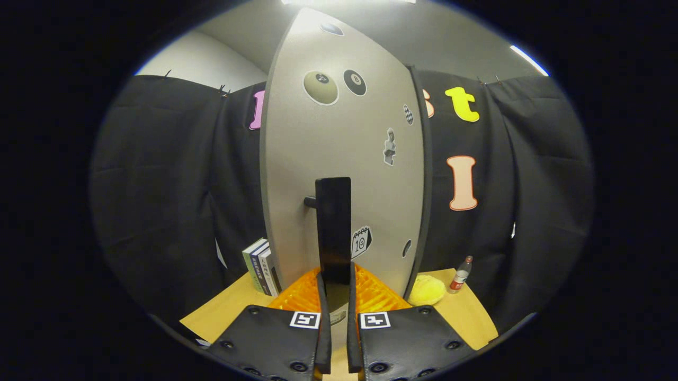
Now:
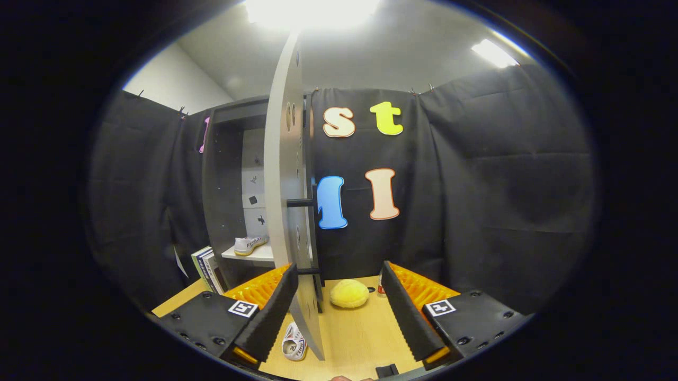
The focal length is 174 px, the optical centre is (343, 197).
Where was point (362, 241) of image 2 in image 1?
[438, 231]
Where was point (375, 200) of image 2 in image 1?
[456, 189]
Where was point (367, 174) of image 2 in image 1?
[449, 161]
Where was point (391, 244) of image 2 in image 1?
[465, 236]
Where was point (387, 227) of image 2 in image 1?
[463, 218]
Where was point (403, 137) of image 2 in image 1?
[480, 126]
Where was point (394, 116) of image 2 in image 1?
[469, 103]
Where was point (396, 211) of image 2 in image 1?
[474, 203]
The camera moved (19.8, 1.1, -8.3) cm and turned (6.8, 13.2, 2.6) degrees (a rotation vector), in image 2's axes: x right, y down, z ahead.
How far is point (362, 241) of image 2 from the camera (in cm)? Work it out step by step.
Match in image 1: (438, 231)
Lens distortion: too large to triangulate
Depth by eye ≈ 89.6 cm
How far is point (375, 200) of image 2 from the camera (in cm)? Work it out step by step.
Match in image 1: (456, 189)
Lens distortion: too large to triangulate
Depth by eye ≈ 89.7 cm
